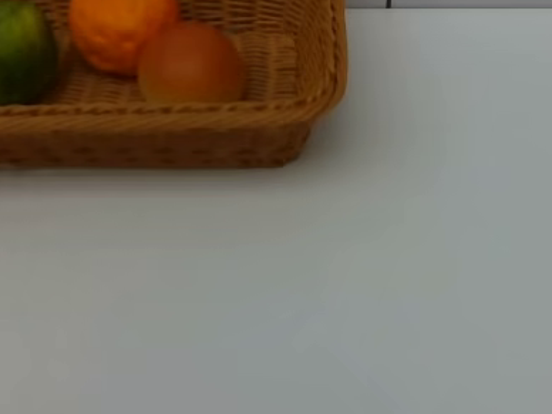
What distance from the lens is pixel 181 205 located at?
20.50 inches

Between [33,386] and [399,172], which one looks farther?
[399,172]

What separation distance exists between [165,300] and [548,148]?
0.844 feet

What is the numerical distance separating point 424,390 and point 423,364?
1.5 cm

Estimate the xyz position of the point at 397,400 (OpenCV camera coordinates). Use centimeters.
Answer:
(5.9, 9.5, 41.8)

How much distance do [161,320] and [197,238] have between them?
60 mm

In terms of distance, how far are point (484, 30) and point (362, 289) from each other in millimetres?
262

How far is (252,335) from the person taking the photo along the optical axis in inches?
17.77

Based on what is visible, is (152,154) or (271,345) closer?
(271,345)

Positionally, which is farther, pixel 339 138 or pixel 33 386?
pixel 339 138

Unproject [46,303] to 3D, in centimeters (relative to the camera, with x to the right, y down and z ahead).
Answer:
(-12.2, 5.2, 47.3)

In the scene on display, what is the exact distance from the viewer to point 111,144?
51.3 cm

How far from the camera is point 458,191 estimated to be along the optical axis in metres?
0.52

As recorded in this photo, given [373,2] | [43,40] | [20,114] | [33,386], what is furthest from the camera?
[373,2]

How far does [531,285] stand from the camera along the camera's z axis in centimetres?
46.5

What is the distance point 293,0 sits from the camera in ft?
2.00

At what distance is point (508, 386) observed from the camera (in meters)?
0.42

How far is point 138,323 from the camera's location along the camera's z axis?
18.13 inches

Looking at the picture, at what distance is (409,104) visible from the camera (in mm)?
577

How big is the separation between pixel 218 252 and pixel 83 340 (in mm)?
88

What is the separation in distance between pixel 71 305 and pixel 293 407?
0.14 meters

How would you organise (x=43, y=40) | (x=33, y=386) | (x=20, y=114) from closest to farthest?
(x=33, y=386) → (x=20, y=114) → (x=43, y=40)

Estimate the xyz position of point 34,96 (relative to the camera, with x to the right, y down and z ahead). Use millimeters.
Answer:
(-149, -68, 554)
